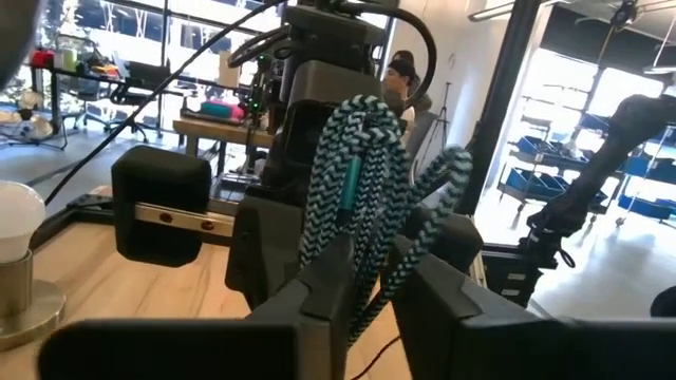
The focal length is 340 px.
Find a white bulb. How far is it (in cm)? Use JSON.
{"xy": [22, 204], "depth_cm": 32.0}
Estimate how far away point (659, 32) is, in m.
4.006
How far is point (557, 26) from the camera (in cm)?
417.2
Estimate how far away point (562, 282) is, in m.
2.837
